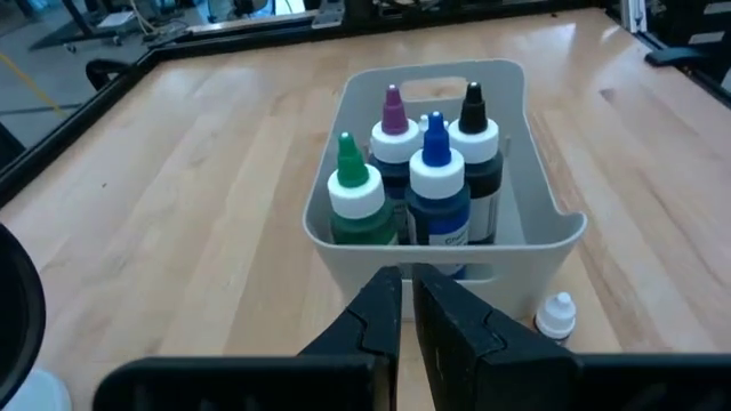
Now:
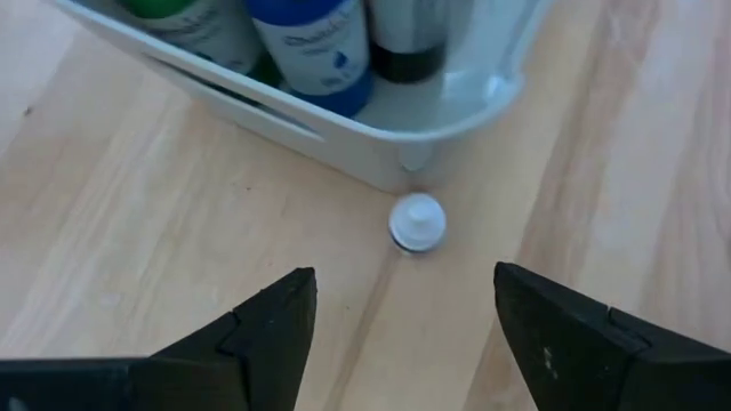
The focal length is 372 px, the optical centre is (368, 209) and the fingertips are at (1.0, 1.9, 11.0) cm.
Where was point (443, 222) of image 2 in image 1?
[574, 306]
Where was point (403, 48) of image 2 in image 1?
[483, 236]
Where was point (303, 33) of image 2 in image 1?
[455, 235]
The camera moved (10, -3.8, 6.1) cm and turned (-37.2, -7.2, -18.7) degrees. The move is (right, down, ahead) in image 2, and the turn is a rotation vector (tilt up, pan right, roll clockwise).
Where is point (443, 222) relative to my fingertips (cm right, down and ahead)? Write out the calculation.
Match in image 1: (574, 306)
Lens distortion: small
With the camera's turn undone = (574, 306) rotated by (37.2, 7.2, 18.7) degrees = (632, 134)
Parallax in x = 632 - 443 = 189 px
Pixels from centre = 632 - 368 = 264 px
Depth = (focal length * move right - pixels from centre * move ahead) / parallax = (372 * 10 - 264 * 6.1) / 189 = (3720 - 1610.4) / 189 = 2109.6 / 189 = 11.2 cm
Right of the camera = (x - centre x) * depth / focal length = (443 - 368) * 11.2 / 372 = 2.3 cm
Down from the camera = (y - centre y) * depth / focal length = (222 - 209) * 11.2 / 372 = 0.4 cm
From the fingertips = (right, down, depth) - fingertips = (2.3, 0.4, 11.2) - (1.0, 1.9, 11.0) = (1.3, -1.5, 0.2) cm
Between the fingers? maybe
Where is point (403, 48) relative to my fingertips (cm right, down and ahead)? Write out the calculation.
Match in image 1: (483, 236)
Lens distortion: small
With the camera's turn undone = (483, 236) rotated by (37.2, 7.2, 18.7) degrees = (586, 24)
Parallax in x = 586 - 403 = 183 px
Pixels from centre = 586 - 368 = 218 px
Depth = (focal length * move right - pixels from centre * move ahead) / parallax = (372 * 10 - 218 * 6.1) / 183 = (3720 - 1329.8) / 183 = 2390.2 / 183 = 13.1 cm
Right of the camera = (x - centre x) * depth / focal length = (403 - 368) * 13.1 / 372 = 1.2 cm
Down from the camera = (y - centre y) * depth / focal length = (48 - 209) * 13.1 / 372 = -5.7 cm
From the fingertips = (right, down, depth) - fingertips = (1.2, -5.7, 13.1) - (1.0, 1.9, 11.0) = (0.2, -7.6, 2.1) cm
Between the fingers? no
